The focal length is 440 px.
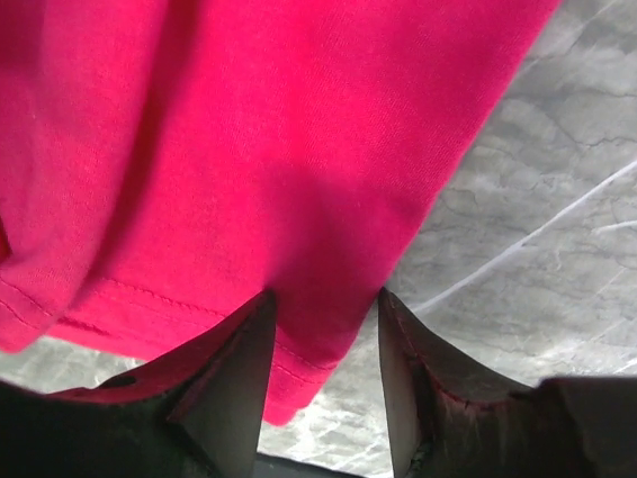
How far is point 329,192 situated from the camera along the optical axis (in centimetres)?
12.2

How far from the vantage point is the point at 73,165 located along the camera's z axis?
10.8 cm

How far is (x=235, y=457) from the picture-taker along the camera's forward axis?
9.6 cm

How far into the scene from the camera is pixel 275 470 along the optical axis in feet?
0.73

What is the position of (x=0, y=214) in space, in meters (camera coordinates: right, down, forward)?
(-0.094, -0.007, 0.135)

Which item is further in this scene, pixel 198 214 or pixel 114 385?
pixel 198 214

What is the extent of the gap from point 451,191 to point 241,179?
0.192 ft

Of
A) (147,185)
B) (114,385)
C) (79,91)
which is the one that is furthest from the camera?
(147,185)

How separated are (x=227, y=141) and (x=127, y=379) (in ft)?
0.21

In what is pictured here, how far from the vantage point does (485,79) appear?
0.325 feet

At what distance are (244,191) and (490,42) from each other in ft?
0.24

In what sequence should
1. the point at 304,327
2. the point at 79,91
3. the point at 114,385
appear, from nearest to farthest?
the point at 114,385 → the point at 79,91 → the point at 304,327

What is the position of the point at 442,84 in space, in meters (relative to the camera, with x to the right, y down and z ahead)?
(0.029, -0.036, 0.102)

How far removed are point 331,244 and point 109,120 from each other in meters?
0.07

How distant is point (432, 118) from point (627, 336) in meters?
0.11

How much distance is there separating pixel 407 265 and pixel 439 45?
6.7 cm

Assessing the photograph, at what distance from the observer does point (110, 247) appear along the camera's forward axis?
142mm

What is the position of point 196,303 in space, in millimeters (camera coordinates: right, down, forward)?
(-42, 22, 155)

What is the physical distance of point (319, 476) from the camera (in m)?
0.22

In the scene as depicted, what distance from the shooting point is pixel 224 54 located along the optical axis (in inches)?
4.15

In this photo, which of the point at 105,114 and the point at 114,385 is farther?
the point at 105,114

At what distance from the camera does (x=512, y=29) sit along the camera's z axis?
0.09 m

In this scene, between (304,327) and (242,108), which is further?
(304,327)
